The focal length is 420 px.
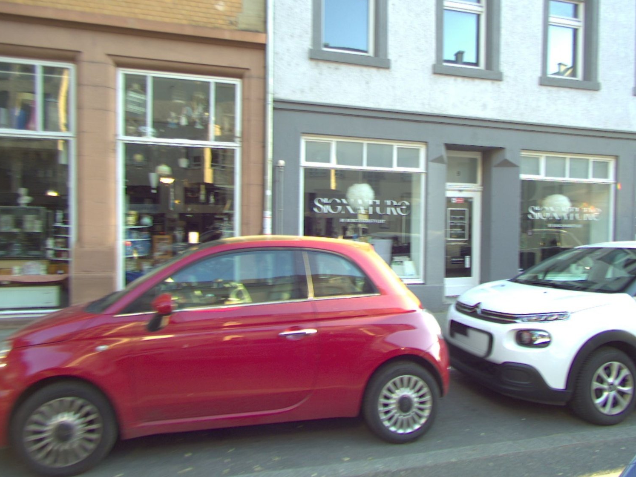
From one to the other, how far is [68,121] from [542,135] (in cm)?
843

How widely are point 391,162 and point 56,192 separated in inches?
223

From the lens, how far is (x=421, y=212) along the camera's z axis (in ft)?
26.3

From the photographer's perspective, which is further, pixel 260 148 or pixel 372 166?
pixel 372 166

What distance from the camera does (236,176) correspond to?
7.10 m

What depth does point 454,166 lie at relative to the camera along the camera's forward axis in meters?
8.55

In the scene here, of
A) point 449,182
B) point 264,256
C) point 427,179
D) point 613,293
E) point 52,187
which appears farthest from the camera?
point 449,182

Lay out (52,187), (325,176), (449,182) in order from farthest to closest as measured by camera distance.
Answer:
1. (325,176)
2. (449,182)
3. (52,187)

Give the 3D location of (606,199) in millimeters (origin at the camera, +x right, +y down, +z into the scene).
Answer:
(6249, -811, 9181)

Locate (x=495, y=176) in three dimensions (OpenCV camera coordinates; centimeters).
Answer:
(347, -116, 829)

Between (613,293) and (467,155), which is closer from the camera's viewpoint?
(613,293)

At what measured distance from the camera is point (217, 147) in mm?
7380

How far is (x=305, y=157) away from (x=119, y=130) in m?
3.01

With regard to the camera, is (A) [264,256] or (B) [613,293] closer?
(A) [264,256]

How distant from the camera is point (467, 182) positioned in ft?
28.0

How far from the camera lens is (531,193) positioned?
38.5ft

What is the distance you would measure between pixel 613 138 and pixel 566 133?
46.7 inches

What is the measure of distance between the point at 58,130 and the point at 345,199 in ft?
15.5

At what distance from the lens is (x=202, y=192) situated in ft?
23.5

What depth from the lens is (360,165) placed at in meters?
7.53

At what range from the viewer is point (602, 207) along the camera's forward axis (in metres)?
9.25

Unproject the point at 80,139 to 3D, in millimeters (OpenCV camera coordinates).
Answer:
(-3582, -1431, 6361)

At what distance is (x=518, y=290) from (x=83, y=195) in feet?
19.8
